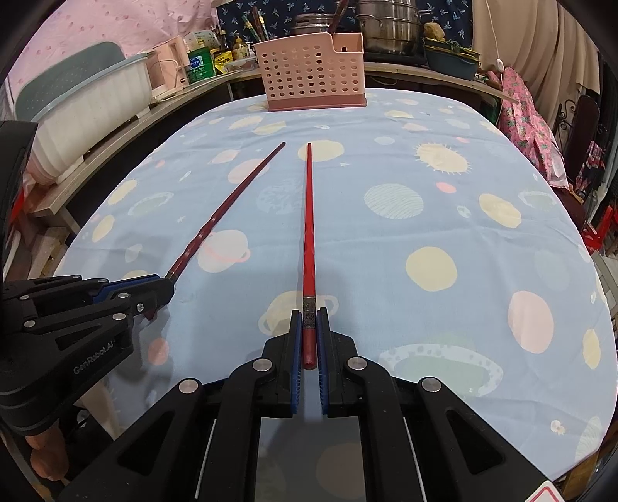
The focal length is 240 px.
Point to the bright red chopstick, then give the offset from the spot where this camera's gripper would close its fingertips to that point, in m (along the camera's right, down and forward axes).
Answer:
(309, 216), offset (-0.002, -0.070, 0.051)

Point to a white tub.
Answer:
(85, 104)

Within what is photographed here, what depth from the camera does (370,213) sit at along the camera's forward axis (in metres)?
0.18

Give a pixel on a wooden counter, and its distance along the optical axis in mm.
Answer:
(121,139), 330 mm

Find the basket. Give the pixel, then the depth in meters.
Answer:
[315, 75], 0.323 meters

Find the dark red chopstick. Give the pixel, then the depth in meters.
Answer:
(228,204), 0.207 meters

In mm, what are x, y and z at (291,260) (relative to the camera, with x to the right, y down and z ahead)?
(-13, 1, 160)

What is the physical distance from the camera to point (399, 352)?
0.11 meters

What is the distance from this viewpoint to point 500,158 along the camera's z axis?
22.3cm

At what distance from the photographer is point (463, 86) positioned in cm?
56.3

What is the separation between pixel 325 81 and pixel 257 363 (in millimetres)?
430

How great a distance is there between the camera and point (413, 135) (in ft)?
0.86

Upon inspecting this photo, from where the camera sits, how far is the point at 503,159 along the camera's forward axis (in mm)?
221

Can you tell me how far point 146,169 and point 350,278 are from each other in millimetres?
392

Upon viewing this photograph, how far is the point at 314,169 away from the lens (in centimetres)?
22.6

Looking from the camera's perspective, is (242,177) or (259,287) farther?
(242,177)

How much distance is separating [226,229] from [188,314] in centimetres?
7.8

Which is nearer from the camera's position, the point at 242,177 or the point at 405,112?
the point at 242,177

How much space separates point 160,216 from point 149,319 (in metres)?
0.13

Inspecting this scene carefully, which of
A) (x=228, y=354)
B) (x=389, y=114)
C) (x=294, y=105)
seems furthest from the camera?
(x=294, y=105)

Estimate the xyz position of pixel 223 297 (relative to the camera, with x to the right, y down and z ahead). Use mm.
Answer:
(-57, 24, 148)

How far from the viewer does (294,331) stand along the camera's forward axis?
101 mm
